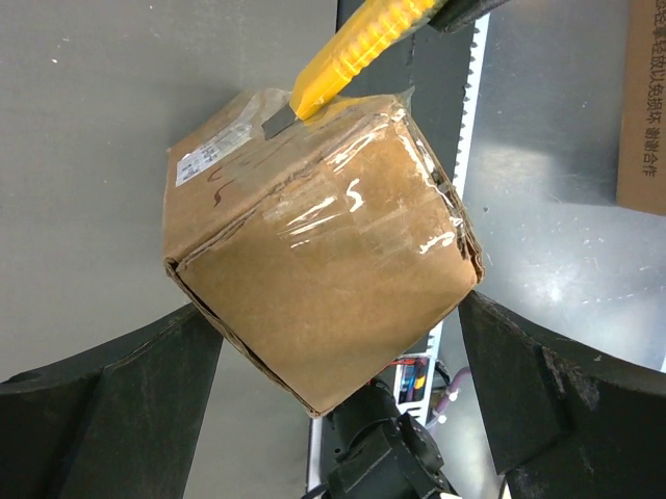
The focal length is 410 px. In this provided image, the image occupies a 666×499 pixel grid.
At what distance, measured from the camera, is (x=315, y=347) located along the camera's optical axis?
0.12 metres

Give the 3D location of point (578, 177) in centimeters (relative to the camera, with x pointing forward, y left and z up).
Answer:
(40.6, -24.1, 7.3)

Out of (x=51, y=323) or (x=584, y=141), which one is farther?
(x=584, y=141)

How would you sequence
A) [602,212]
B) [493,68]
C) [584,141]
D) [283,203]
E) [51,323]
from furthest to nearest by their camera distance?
[602,212] → [584,141] → [493,68] → [51,323] → [283,203]

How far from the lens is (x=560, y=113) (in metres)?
0.38

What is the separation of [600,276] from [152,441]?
1.615ft

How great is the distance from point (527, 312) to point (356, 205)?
397 millimetres

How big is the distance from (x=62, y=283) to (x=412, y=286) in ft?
0.98

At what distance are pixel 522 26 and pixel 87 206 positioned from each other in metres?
0.38

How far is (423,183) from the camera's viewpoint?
0.11 meters

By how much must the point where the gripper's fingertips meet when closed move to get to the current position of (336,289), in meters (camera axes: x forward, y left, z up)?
(-0.036, 0.001, 0.008)

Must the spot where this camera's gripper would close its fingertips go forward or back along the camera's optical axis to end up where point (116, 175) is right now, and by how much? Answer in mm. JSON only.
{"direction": "forward", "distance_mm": 148}

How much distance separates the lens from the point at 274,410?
15.40 inches

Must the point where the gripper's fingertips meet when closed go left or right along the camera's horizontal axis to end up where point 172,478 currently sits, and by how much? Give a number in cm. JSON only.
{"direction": "left", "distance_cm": 4.4}

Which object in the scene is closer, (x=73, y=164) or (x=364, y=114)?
(x=364, y=114)

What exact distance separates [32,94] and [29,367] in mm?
207

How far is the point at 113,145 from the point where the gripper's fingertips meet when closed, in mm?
236

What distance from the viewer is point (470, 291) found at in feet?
0.45

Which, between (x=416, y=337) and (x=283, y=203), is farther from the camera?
(x=416, y=337)

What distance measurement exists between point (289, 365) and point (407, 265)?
0.145 feet

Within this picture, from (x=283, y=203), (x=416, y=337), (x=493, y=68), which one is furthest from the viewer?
(x=493, y=68)

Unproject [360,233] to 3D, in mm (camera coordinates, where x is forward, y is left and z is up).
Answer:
(110, -6, 5)

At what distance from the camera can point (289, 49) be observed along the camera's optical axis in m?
0.30

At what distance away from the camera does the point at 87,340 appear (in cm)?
32.4

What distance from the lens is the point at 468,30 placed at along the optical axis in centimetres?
33.5

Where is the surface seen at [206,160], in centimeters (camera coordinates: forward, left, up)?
(15.5, 5.0, 3.4)

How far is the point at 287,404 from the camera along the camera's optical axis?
39.4 centimetres
